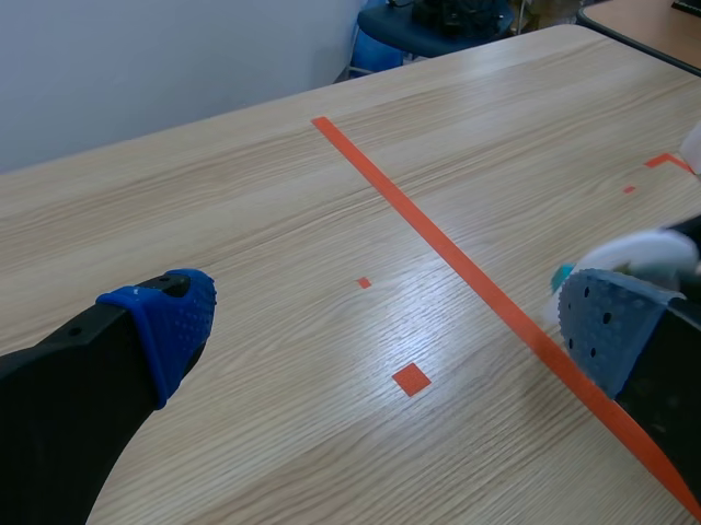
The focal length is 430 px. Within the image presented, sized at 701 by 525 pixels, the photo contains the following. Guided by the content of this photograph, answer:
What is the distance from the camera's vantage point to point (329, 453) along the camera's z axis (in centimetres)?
26.1

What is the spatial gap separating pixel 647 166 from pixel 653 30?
404 millimetres

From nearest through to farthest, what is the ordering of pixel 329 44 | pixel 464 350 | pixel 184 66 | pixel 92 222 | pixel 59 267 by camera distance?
pixel 464 350, pixel 59 267, pixel 92 222, pixel 184 66, pixel 329 44

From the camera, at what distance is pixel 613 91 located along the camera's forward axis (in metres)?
0.57

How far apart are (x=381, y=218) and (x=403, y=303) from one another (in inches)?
3.80

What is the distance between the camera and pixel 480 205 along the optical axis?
41.2 centimetres

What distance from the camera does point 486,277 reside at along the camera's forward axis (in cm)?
35.5

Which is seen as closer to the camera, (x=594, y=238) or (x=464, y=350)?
(x=464, y=350)

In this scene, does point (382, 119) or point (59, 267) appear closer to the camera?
point (59, 267)

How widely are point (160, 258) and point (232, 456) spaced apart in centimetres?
17.8

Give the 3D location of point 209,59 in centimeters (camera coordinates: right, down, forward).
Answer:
(-37.7, -55.2, 111.4)

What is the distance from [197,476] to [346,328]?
0.441 ft

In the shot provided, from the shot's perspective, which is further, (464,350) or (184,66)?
(184,66)

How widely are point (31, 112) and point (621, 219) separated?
0.98 meters

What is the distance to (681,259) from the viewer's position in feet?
0.80

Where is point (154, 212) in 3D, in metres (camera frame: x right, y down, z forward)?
(-0.180, -0.053, 0.387)

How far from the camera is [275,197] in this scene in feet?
1.34

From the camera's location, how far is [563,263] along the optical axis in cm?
36.9

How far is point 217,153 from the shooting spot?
1.468 ft

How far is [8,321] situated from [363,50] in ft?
5.50

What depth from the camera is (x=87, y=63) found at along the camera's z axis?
0.85 m

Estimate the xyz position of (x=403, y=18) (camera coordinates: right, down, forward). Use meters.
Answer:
(0.174, -0.896, 1.509)

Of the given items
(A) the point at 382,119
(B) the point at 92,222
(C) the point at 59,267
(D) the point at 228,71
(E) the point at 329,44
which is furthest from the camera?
(E) the point at 329,44
